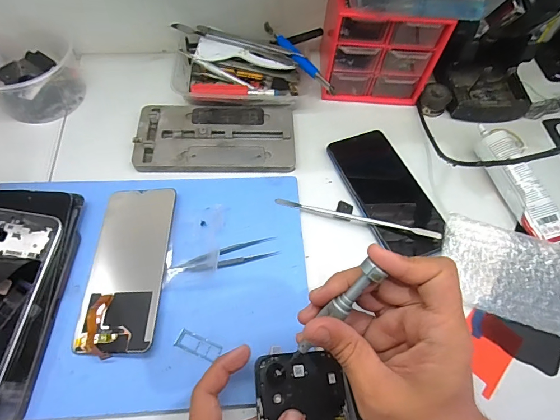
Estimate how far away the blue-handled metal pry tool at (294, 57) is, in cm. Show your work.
Edge pixels: (264, 23), (333, 92)
True size parallel to the image plane ≈ 11.8 cm
Size in pixels = sqrt((333 - 264)^2 + (92 - 23)^2) = 98 px
Focal length ≈ 360 px
Depth = focal length * true size / size in pixels = 360 * 11.8 / 98 = 43.3 cm
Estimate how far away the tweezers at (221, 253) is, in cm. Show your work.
Edge pixels: (171, 269), (267, 237)
True size parallel to the image plane ≈ 9.7 cm
Size in pixels = sqrt((267 - 171)^2 + (269 - 237)^2) = 101 px
Depth = focal length * true size / size in pixels = 360 * 9.7 / 101 = 34.6 cm
